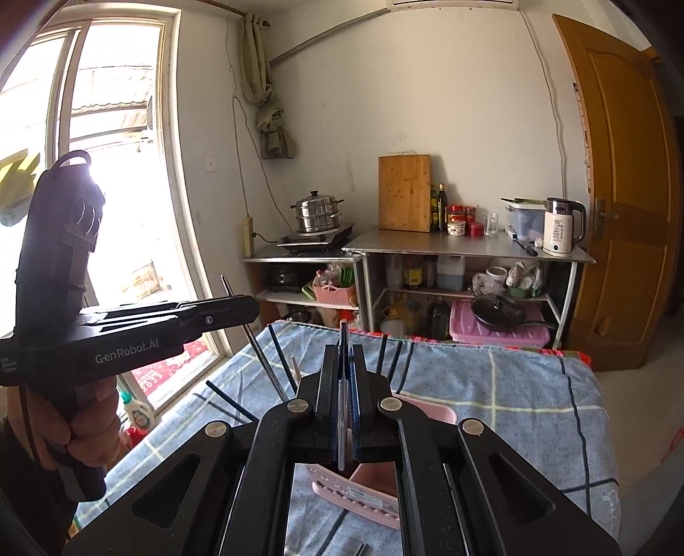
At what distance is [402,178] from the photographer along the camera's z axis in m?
1.368

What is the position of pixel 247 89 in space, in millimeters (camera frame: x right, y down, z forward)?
(-575, -1228, 1219)

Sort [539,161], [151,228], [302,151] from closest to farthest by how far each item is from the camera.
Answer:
[539,161] → [302,151] → [151,228]

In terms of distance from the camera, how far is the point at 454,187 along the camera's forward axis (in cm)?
130.0

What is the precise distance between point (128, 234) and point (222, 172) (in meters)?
2.764

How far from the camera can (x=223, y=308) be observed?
14.9 cm

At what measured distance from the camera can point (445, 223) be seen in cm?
135.1

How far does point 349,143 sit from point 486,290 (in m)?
1.179

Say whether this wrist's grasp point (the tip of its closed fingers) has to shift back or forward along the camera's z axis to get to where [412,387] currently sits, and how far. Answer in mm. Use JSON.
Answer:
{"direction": "forward", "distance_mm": 294}

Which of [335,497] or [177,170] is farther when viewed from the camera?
[177,170]

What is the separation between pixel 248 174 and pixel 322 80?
0.795 meters

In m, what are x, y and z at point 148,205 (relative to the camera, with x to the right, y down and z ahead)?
(-2.530, -1.088, 2.682)

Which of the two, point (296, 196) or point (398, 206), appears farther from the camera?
point (296, 196)

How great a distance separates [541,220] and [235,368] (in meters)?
1.359

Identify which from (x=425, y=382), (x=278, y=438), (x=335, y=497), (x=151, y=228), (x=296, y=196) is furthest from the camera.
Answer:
(x=151, y=228)

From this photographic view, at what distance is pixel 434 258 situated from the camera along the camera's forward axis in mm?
1399

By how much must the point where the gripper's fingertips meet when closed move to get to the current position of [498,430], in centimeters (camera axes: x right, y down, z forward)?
(23.5, 17.7, 16.8)

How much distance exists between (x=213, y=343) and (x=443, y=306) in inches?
55.47

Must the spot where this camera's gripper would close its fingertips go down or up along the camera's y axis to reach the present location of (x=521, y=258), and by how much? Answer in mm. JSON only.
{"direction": "up", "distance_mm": 153}

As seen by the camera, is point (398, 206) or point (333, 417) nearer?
point (333, 417)

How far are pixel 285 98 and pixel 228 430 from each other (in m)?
1.947

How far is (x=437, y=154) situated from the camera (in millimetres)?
1266

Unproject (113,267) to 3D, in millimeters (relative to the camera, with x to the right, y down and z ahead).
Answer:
(-3145, -270, 2642)

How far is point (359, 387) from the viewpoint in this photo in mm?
88

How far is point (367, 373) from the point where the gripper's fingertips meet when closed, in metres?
0.035

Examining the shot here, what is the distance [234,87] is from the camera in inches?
45.72

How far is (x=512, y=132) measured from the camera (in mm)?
1020
